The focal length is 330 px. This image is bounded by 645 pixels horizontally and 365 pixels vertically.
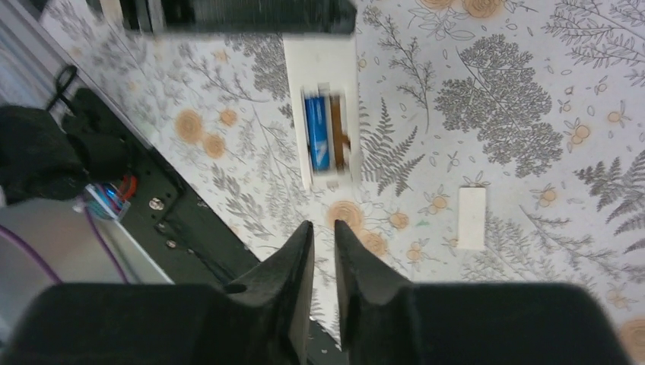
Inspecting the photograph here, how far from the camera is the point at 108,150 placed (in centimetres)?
38.2

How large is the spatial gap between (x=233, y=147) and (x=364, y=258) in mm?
313

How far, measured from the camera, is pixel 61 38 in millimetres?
425

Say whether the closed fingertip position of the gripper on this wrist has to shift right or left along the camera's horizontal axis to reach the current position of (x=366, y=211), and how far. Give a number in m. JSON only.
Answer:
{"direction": "right", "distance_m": 0.044}

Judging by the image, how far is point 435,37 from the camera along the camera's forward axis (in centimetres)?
30.0

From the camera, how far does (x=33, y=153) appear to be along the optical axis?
296 millimetres

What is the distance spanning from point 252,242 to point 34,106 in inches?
14.73

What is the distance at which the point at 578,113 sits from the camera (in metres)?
0.28

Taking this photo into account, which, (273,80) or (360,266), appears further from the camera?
(273,80)

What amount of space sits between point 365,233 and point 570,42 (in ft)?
0.81

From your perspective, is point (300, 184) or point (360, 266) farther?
point (300, 184)

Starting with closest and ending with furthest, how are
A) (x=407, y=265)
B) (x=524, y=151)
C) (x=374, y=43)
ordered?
(x=524, y=151), (x=374, y=43), (x=407, y=265)

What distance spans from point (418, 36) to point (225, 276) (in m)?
0.35

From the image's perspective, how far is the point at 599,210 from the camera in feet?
0.93

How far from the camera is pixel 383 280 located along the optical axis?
78mm

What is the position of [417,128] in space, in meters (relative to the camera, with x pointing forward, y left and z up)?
(0.317, -0.088, 0.056)

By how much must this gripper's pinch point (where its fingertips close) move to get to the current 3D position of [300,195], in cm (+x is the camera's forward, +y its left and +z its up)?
(21.5, 2.7, 0.8)

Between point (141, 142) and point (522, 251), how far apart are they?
44.8cm

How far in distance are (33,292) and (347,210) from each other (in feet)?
1.78

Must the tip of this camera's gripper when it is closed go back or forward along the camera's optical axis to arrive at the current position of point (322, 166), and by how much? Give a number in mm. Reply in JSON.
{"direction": "forward", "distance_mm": 37}

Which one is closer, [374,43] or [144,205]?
[374,43]

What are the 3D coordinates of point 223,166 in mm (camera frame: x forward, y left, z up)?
(386, 120, 24)

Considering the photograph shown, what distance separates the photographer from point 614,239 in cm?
28.5

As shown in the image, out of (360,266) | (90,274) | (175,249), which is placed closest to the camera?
(360,266)

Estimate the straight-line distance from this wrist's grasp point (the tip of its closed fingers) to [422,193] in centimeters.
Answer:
20.2

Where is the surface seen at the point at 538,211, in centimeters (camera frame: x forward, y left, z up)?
(29.9, -19.5, -2.3)

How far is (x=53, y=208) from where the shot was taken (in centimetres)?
48.0
